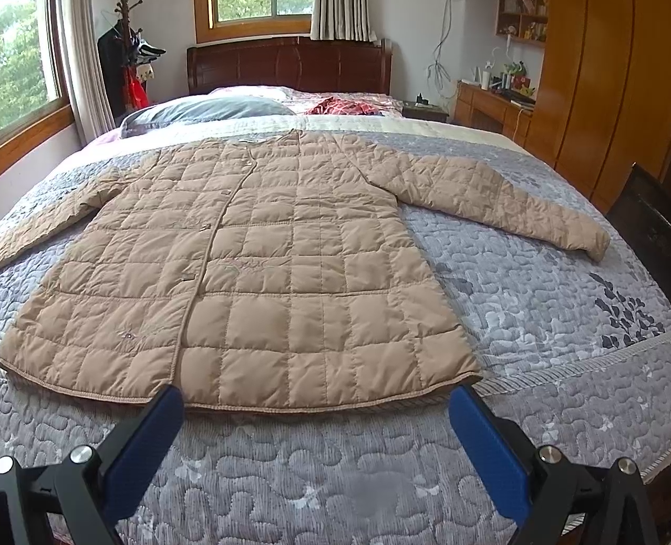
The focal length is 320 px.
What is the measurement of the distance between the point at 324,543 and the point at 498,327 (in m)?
0.260

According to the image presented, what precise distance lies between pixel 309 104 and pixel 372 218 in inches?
82.34

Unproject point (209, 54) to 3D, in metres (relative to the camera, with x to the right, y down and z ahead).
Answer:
(-1.060, -1.954, 2.200)

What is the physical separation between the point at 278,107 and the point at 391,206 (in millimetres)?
940

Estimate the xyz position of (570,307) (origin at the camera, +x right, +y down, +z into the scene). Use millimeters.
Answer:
(302, 38, 330)

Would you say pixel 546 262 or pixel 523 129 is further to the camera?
pixel 523 129

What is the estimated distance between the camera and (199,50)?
2159 millimetres

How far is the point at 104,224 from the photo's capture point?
0.372 m

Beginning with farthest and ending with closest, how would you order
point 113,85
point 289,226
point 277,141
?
point 113,85, point 277,141, point 289,226

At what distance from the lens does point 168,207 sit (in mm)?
414

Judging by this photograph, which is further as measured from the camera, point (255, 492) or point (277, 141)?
point (277, 141)

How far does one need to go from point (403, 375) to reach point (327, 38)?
9.523 feet

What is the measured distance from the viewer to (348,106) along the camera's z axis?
5.585 ft

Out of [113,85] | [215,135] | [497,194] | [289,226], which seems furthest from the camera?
[113,85]

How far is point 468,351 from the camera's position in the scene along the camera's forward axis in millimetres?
247

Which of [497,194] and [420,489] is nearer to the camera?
[420,489]

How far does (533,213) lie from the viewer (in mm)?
458

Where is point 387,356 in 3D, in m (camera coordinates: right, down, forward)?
(0.043, 0.067, 0.252)

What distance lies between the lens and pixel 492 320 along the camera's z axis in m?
0.310

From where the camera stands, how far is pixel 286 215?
15.61 inches

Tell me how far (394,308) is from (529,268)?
22.9cm

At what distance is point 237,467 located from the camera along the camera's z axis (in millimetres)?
193

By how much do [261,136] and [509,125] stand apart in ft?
7.178
